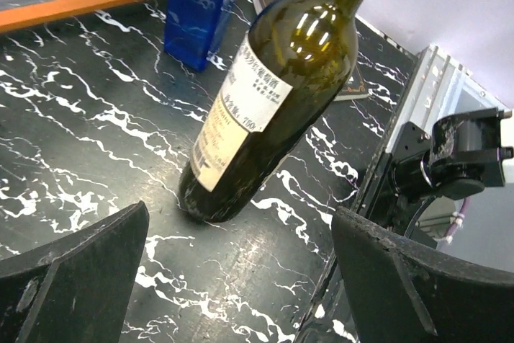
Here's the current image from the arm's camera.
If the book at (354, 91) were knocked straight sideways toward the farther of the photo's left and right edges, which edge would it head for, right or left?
Left.
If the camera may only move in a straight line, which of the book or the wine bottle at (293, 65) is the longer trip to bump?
The book.
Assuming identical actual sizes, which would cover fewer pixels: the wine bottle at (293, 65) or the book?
The book.
